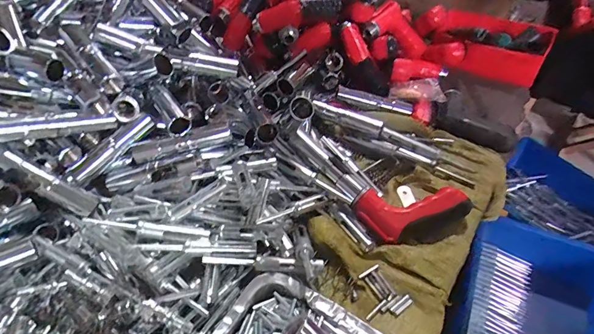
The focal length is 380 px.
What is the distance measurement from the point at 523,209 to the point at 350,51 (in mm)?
979

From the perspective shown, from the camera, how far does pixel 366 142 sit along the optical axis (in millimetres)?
555

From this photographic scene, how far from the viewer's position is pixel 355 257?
0.442 meters

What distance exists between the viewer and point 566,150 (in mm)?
1384

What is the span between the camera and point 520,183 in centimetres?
127.1

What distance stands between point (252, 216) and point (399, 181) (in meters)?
0.214

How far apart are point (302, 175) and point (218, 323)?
0.202 m

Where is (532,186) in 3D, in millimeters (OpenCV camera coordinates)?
(785, 64, 1253)

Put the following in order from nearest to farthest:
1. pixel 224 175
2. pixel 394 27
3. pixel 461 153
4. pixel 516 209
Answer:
1. pixel 224 175
2. pixel 461 153
3. pixel 394 27
4. pixel 516 209

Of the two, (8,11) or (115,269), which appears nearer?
(115,269)

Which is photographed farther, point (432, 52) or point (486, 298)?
point (486, 298)

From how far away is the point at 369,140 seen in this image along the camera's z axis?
0.554 m

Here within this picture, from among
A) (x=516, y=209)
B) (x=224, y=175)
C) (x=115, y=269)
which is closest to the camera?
(x=115, y=269)

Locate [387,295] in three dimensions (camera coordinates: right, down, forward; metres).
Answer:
(0.101, 0.143, 0.420)

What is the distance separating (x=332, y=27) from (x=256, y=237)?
0.343 meters

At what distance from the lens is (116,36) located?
49.2cm

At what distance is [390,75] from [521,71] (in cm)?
24.3

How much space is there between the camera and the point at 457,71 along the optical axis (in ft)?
2.235

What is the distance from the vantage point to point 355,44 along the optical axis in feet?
1.890

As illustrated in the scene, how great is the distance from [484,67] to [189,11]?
19.97 inches

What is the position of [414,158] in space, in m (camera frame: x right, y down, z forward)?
(0.166, -0.012, 0.533)

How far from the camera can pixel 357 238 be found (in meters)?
0.459

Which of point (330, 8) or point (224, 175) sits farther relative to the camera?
point (330, 8)
